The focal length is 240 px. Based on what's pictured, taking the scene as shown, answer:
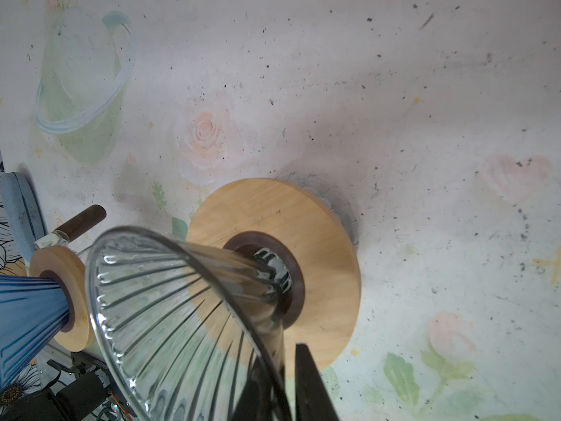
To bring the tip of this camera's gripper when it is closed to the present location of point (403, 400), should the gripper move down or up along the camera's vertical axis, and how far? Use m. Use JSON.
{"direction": "down", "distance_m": 0.121}

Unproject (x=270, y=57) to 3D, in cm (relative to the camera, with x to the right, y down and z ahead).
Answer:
(-1.0, -13.7, 23.4)

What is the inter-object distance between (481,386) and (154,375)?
0.260m

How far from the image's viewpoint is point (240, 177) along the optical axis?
0.266 meters

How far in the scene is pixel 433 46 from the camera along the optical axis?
181mm

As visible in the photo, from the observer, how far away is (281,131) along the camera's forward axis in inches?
9.40

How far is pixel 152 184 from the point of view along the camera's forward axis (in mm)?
325

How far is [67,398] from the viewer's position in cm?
36.6

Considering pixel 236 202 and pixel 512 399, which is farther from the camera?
pixel 512 399

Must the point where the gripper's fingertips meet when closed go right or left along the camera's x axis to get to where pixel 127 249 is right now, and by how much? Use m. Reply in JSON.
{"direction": "left", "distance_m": 0.070}

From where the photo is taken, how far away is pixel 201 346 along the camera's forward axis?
5.46 inches

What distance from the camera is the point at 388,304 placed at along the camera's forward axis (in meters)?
0.218

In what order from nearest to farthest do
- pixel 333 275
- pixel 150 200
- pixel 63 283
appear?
1. pixel 333 275
2. pixel 63 283
3. pixel 150 200

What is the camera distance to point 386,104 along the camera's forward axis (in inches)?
7.80

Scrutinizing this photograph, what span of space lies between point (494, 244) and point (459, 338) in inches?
3.22

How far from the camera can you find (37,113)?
414 millimetres

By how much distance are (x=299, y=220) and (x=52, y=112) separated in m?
0.491

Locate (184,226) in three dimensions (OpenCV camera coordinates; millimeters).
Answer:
(-126, 21, 311)

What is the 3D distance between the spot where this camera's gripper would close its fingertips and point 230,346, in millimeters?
65

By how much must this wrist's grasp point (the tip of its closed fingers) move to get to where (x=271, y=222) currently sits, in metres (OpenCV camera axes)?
(-0.005, -0.048, 0.042)

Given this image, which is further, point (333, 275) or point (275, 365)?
point (333, 275)

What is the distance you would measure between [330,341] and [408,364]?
147 mm

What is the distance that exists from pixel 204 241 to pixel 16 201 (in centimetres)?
51.3

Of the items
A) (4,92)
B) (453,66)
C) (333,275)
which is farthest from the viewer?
(4,92)

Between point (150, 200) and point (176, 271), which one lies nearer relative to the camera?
point (176, 271)

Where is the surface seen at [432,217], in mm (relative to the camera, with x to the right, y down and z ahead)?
(126, 6, 195)

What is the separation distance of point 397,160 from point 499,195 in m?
0.076
